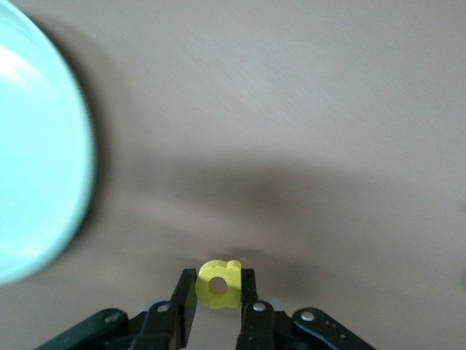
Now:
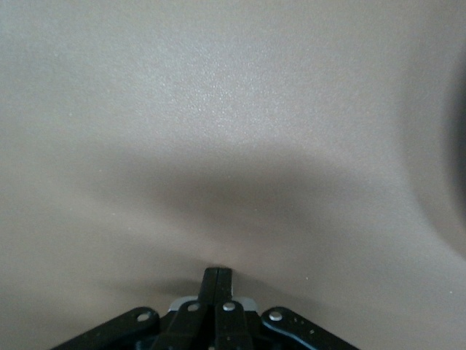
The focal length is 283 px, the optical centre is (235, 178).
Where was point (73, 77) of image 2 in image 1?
[359, 30]
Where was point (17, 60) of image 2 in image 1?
[311, 23]
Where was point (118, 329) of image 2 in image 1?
on the gripper
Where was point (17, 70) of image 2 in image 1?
[312, 31]
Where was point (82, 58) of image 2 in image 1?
[368, 12]
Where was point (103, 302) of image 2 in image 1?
[382, 224]
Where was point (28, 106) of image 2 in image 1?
[319, 61]
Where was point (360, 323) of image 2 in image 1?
out of view
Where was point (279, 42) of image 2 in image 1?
out of view
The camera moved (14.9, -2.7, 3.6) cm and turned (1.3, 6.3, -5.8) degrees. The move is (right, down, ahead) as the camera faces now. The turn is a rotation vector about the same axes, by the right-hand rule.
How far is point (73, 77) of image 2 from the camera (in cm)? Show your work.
In image 1: (359, 30)
Lens distortion: small
With the camera's turn undone = (359, 30) rotated by (-1.3, -6.3, 5.8) degrees = (335, 55)
Parallax in x = 335 − 73 = 262 px
Pixels from centre = 335 − 235 = 100 px
Depth = (focal length × move right − pixels from centre × move ahead) ÷ parallax = (283 × 14.9 − 100 × 3.6) ÷ 262 = (4216.7 − 360) ÷ 262 = 3856.7 ÷ 262 = 14.7 cm
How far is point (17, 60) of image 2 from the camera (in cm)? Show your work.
In image 1: (311, 23)
Lens distortion: small
With the camera's turn undone = (311, 23) rotated by (-1.3, -6.3, 5.8) degrees = (292, 42)
Parallax in x = 292 − 17 = 275 px
Pixels from centre = 292 − 235 = 57 px
Depth = (focal length × move right − pixels from centre × move ahead) ÷ parallax = (283 × 14.9 − 57 × 3.6) ÷ 275 = (4216.7 − 205.2) ÷ 275 = 4011.5 ÷ 275 = 14.6 cm
